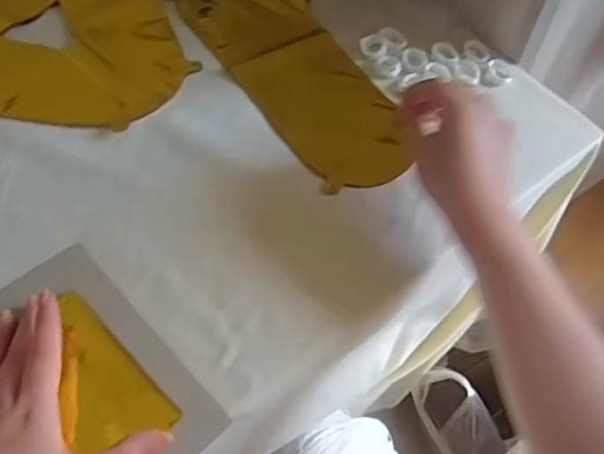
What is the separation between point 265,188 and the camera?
50.6 centimetres

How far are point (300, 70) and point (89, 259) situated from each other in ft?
1.014

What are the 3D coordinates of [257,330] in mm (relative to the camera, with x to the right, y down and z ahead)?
(-32, 77, 441)

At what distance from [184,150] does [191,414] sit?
0.770 ft

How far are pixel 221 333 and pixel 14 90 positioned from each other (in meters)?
0.329

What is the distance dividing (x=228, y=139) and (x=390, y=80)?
0.190 m

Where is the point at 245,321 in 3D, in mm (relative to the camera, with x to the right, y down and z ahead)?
(-42, 70, 443)

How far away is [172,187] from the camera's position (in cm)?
50.4

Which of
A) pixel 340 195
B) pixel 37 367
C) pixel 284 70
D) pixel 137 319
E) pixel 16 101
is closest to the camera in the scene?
pixel 37 367

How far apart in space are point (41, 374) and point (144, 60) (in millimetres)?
340

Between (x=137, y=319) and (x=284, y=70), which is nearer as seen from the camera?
(x=137, y=319)

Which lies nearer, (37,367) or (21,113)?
(37,367)

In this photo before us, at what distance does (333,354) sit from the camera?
0.451 meters

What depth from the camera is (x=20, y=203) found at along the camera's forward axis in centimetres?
48.8

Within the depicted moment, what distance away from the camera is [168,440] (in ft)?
1.268

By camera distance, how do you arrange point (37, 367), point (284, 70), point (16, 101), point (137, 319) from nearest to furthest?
point (37, 367) < point (137, 319) < point (16, 101) < point (284, 70)

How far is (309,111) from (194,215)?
22.1 cm

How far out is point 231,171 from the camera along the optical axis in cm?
51.6

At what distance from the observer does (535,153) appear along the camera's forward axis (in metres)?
0.607

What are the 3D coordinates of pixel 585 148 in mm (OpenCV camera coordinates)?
(298, -83, 593)

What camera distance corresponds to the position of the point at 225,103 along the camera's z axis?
0.566 meters

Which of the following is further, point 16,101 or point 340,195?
point 16,101

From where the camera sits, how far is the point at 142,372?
1.366ft
